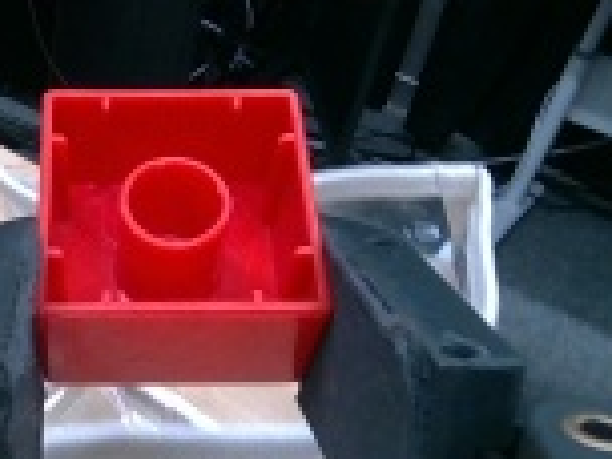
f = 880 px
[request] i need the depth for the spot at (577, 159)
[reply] Approximately 214.4 cm.
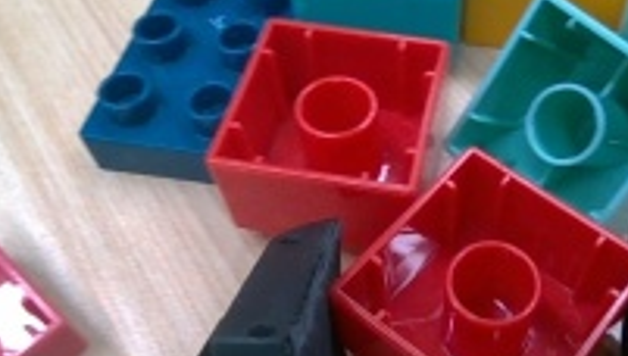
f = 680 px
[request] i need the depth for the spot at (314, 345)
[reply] Approximately 7.4 cm.
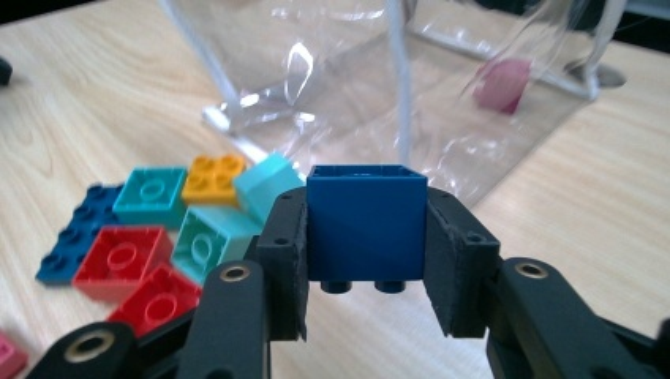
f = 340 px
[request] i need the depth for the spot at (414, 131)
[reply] Approximately 25.8 cm.
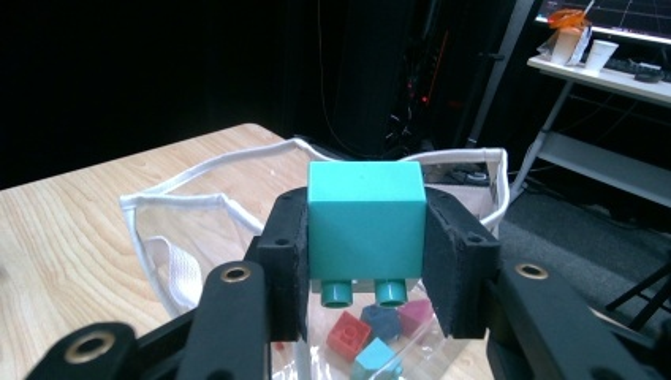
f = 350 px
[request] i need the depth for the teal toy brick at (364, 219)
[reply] Approximately 9.3 cm.
